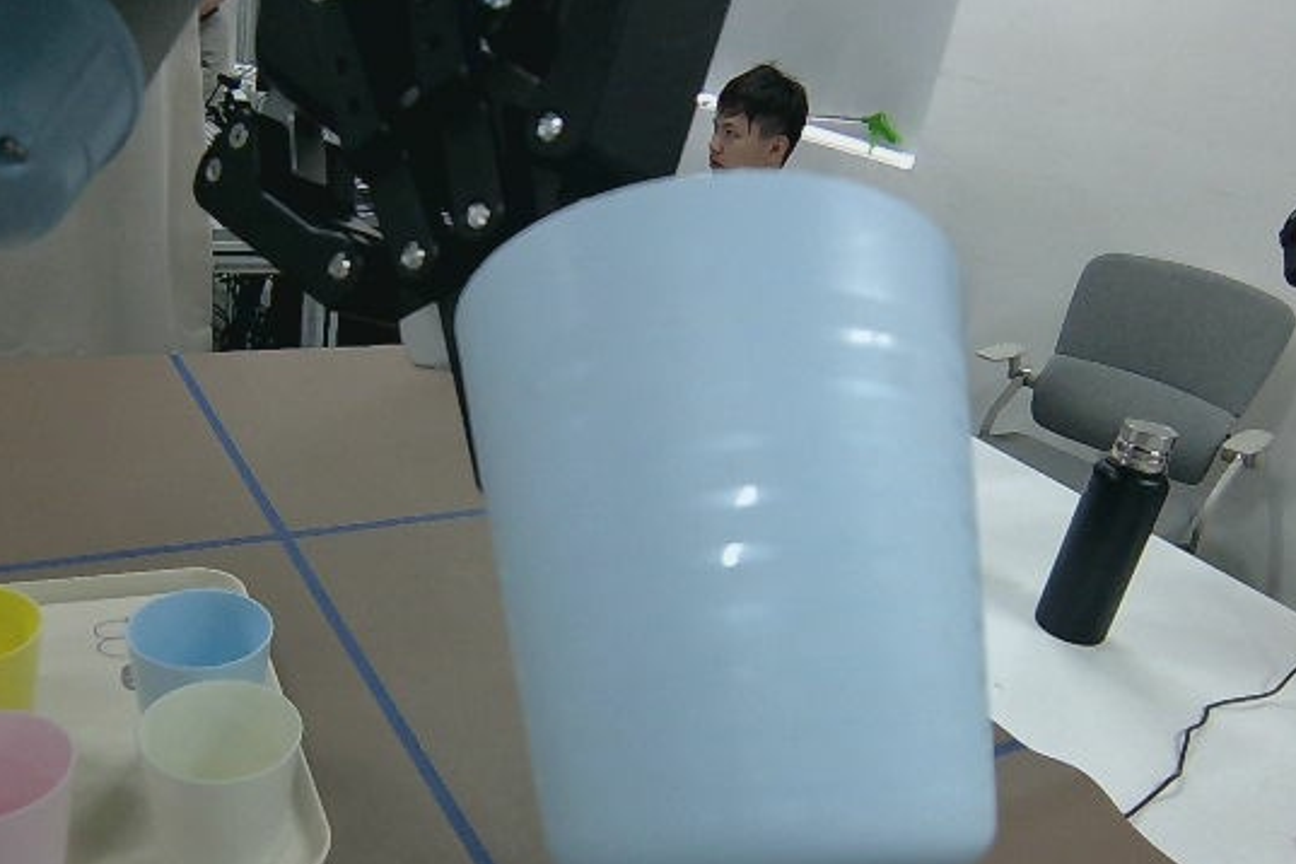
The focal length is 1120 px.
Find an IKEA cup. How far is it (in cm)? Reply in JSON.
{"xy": [717, 363], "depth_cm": 14.9}
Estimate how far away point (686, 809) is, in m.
0.145
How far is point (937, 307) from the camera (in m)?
0.162
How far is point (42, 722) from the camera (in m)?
0.521
